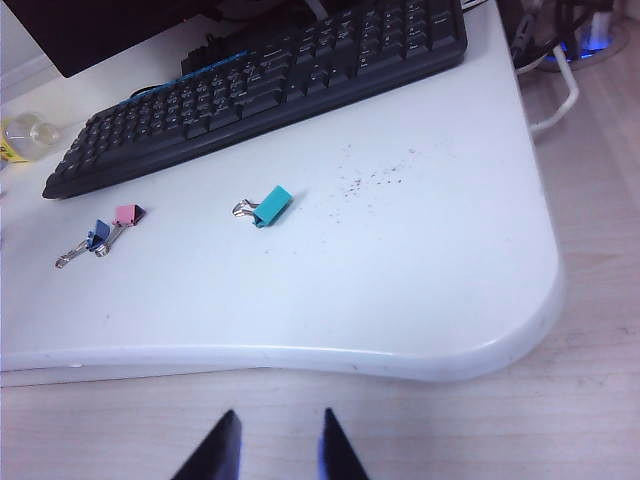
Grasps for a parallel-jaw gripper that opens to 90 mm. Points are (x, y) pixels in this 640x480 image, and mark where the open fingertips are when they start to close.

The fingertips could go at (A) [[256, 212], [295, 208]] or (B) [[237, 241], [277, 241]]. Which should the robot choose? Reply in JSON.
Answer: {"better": "A", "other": "misses"}

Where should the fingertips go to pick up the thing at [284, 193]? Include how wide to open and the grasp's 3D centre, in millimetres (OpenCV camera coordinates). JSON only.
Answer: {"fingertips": [[255, 234], [299, 192]], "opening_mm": 41, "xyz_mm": [-30, -16, 287]}

